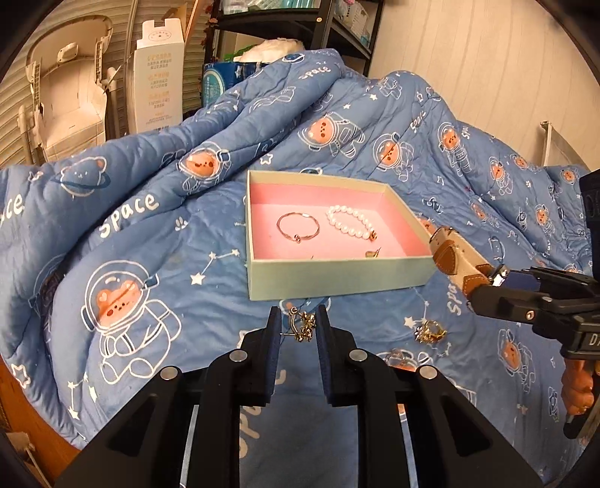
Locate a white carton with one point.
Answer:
(159, 75)

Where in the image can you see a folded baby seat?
[71,90]

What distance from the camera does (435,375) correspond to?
62mm

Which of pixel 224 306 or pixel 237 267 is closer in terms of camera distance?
pixel 224 306

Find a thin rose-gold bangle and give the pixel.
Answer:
(298, 226)

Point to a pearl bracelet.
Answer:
[351, 222]

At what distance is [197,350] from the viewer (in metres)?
0.142

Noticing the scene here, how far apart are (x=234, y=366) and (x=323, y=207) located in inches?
10.77

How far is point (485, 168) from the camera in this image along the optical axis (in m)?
0.420

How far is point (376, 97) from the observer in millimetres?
327

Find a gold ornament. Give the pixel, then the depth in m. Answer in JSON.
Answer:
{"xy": [429, 332], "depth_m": 0.194}

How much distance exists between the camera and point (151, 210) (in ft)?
0.676

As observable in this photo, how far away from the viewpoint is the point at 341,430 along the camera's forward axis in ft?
0.394

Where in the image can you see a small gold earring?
(372, 253)

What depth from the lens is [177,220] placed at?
0.755 feet

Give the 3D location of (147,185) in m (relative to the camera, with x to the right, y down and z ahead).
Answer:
(-0.178, -0.079, 0.219)

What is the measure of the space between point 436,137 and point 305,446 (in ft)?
1.882

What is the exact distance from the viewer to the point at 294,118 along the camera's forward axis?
359mm

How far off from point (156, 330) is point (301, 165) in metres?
0.316

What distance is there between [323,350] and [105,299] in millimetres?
176

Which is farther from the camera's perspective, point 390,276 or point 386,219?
point 386,219

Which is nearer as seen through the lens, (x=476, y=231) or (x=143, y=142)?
(x=143, y=142)

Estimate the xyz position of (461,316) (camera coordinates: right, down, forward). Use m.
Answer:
(0.189, 0.074, 0.214)
